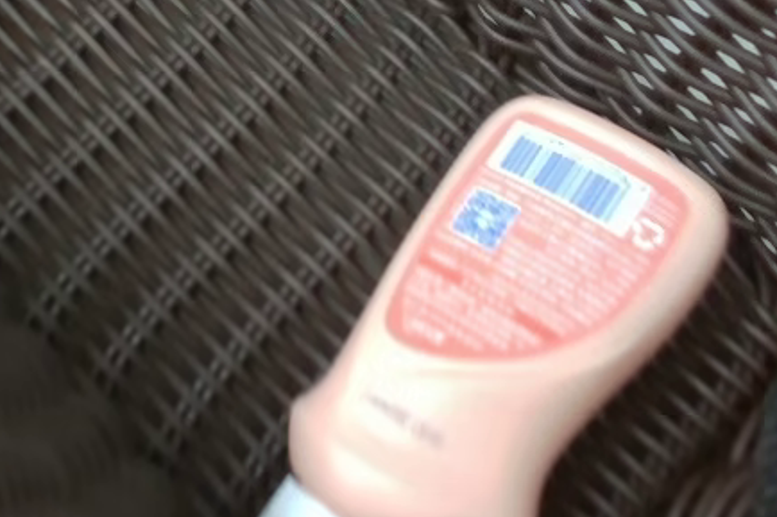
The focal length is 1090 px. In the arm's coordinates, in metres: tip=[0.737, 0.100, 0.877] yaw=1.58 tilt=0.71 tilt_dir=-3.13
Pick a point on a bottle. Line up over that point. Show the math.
Bottle: pixel (566, 242)
Going straight down, the gripper lands at: (305, 469)
Offset right in the image: about 0.053 m
Offset up in the image: about 0.045 m
Image right, in the arm's axes = (cos(yaw), sin(yaw)) = (cos(1.58), sin(1.58)) = (-0.009, 1.000)
Image up, in the arm's axes = (-sin(yaw), cos(yaw)) = (-1.000, -0.009)
Move = offset right * image right + offset up * image up = 0.053 * (-0.009, 1.000) + 0.045 * (-1.000, -0.009) = (-0.045, 0.053) m
Target = tip + move = (0.737, 0.100) + (-0.045, 0.053) = (0.692, 0.153) m
Distance to move = sqrt((-0.045)^2 + 0.053^2) = 0.070 m
Lined up to begin with (within 0.02 m)? 0.070 >= 0.02, so no
